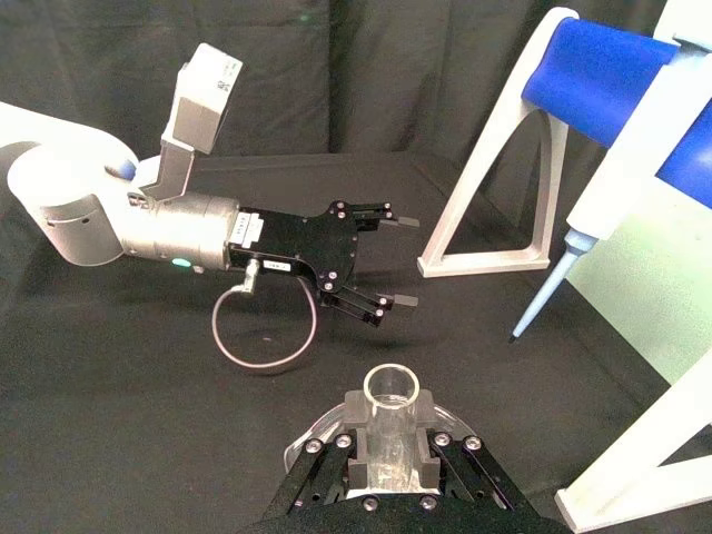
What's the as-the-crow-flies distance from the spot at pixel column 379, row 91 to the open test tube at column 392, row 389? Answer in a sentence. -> That's roughly 66.6 cm.
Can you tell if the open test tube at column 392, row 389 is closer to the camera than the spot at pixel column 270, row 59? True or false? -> True.
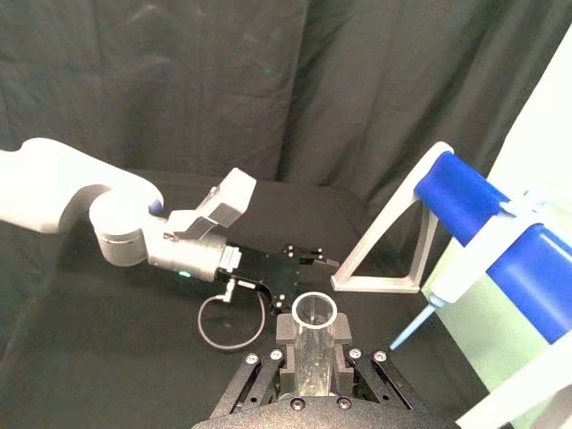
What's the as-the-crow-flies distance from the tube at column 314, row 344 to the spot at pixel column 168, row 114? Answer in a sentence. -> That's roughly 68.9 cm.
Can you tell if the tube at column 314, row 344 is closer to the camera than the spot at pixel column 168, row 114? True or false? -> True.
